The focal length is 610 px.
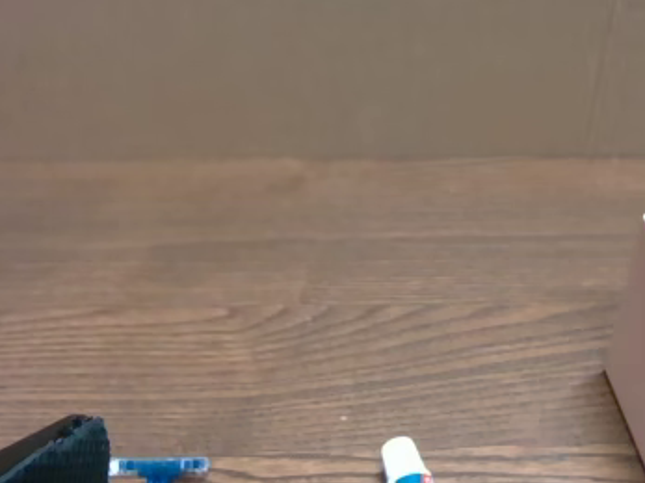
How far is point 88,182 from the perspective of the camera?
584mm

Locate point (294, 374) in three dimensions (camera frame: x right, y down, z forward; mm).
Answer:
(-15, 75, 347)

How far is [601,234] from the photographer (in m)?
0.459

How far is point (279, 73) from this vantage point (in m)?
0.565

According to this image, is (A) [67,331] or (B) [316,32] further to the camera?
(B) [316,32]

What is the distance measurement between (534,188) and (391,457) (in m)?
0.341

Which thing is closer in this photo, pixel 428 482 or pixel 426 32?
pixel 428 482

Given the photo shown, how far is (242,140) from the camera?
1.976ft

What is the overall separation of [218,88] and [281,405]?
1.142 feet

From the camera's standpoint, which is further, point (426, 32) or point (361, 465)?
point (426, 32)

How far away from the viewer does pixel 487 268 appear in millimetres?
427

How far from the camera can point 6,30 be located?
56.3 centimetres

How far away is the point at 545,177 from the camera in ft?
1.804

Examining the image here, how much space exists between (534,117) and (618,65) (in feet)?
0.295

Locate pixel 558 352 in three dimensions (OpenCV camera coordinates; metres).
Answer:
(0.141, 0.066, 0.347)

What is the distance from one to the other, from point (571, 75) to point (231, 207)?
338mm

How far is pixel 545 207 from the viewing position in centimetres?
50.3
